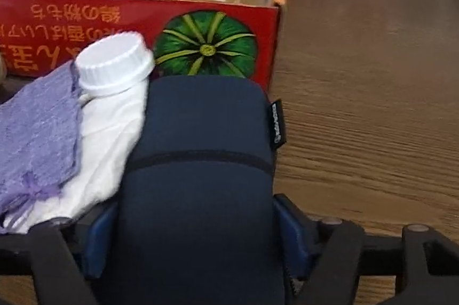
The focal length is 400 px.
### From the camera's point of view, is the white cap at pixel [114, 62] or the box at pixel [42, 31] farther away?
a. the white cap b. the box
b. the box

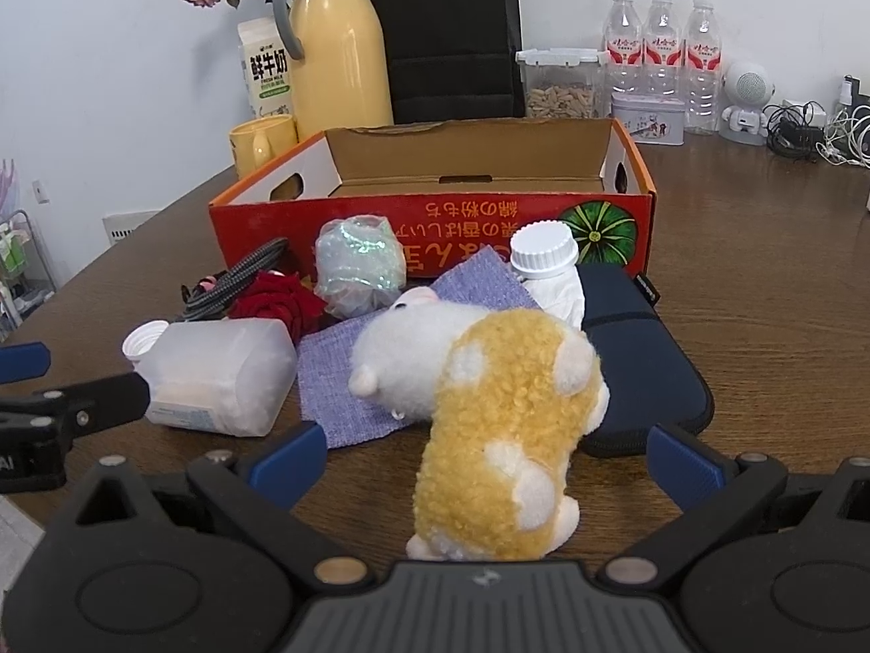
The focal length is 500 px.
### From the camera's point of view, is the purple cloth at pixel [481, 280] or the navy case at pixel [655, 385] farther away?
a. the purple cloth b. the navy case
a. the purple cloth

